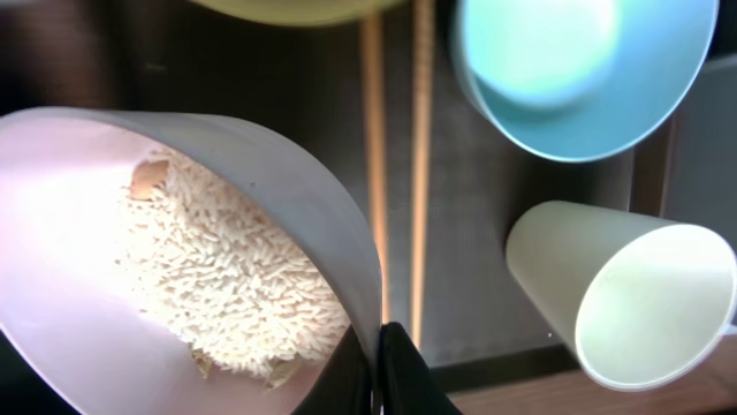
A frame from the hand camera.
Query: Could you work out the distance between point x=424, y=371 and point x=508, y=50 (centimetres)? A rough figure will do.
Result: 19 cm or so.
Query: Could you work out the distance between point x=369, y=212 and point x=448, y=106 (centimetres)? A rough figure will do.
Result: 7 cm or so.
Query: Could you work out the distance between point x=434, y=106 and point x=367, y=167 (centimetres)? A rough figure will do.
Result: 5 cm or so.
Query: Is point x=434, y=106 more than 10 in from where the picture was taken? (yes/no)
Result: No
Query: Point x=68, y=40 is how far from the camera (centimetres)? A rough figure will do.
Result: Looks like 17 cm.
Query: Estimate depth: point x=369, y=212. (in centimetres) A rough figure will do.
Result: About 21 cm from the camera.
